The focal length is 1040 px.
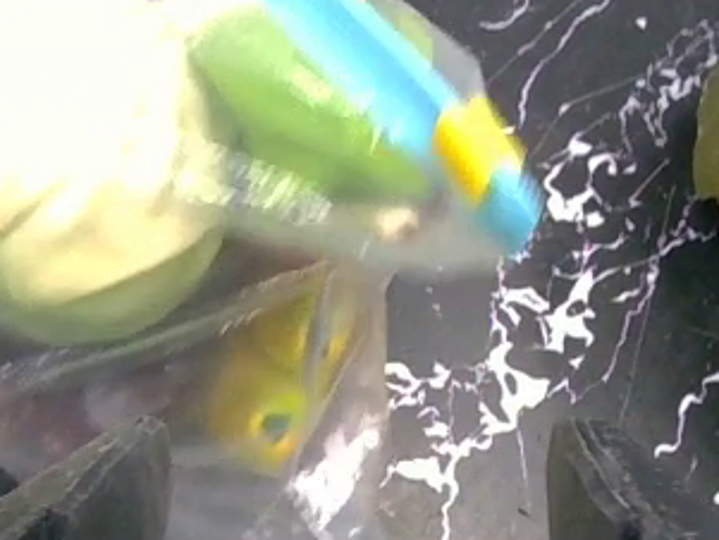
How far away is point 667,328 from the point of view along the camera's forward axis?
42.1 cm

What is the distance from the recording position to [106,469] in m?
0.120

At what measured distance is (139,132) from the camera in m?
0.226

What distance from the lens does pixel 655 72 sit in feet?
1.527

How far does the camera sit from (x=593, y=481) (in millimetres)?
115

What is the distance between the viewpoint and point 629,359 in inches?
16.35

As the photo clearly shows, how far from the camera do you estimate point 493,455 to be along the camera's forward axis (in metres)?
0.398

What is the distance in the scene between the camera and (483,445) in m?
0.399
